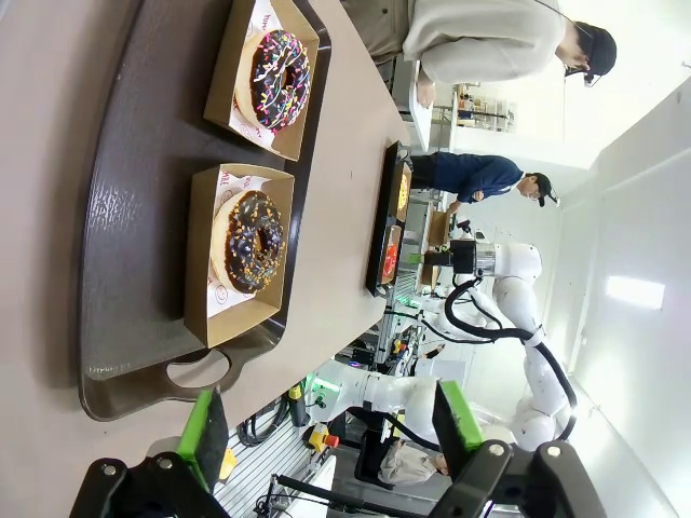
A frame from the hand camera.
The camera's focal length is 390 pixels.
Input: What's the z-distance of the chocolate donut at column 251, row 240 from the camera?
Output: 0.327 m.
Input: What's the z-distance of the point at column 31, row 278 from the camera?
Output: 0.171 m.
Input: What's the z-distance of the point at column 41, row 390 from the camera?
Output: 0.180 m.
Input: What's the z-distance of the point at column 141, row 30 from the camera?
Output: 0.203 m.
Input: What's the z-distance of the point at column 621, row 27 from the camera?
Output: 2.692 m.
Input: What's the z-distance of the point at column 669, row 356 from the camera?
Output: 1.940 m.
